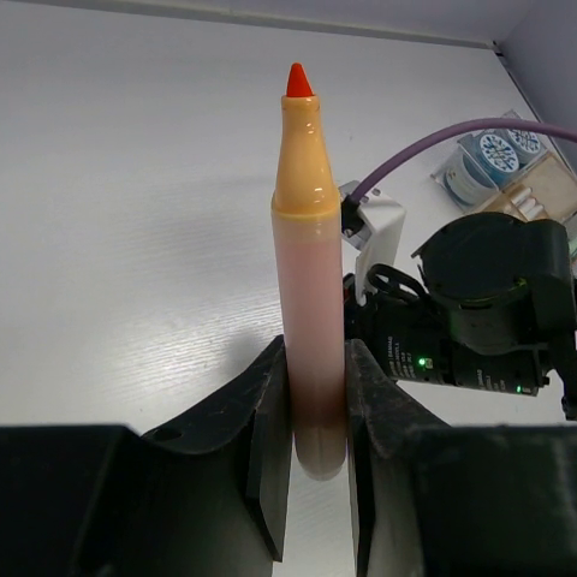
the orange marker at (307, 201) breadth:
1.4 centimetres
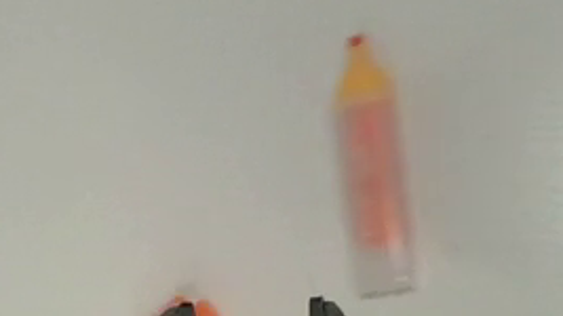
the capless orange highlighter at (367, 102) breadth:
2.3 centimetres
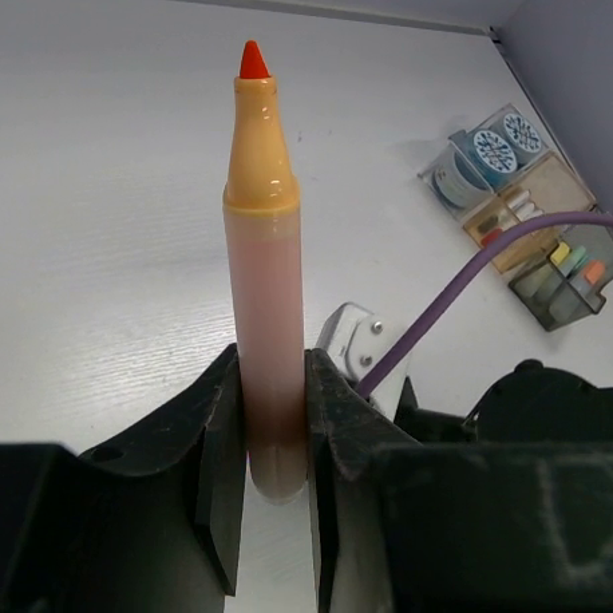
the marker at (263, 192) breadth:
1.4 centimetres
